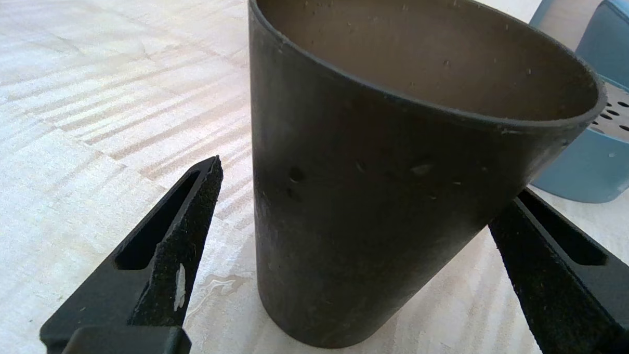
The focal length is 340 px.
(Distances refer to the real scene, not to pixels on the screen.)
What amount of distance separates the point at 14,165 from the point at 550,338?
9.25 inches

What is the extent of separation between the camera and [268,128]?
7.8 centimetres

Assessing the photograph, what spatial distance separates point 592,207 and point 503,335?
155 mm

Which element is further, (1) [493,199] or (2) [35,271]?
(2) [35,271]

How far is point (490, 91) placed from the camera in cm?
10.9

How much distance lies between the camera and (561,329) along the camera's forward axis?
7.8 cm

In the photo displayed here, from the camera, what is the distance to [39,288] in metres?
0.131

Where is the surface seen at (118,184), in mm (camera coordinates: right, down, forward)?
(-101, 4, 175)

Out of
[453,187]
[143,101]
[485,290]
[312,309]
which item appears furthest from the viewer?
[143,101]

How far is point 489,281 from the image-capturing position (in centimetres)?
17.5

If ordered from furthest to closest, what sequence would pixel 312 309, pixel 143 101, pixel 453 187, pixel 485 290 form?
1. pixel 143 101
2. pixel 485 290
3. pixel 312 309
4. pixel 453 187

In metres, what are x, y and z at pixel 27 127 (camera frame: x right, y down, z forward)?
(-0.165, -0.028, 0.195)

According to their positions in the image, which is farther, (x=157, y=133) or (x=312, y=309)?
(x=157, y=133)

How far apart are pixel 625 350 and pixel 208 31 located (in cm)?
35.6

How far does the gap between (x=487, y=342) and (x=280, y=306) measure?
9.4 centimetres

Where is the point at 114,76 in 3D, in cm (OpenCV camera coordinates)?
(-14.5, -7.3, 24.7)

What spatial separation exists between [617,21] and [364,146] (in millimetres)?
972

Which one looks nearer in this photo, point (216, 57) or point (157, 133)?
point (157, 133)

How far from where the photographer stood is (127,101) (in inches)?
8.97

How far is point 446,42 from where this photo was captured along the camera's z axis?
117 mm

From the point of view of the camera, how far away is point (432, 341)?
14.2 centimetres

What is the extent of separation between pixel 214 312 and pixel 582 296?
120mm

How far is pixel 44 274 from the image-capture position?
13.5 centimetres
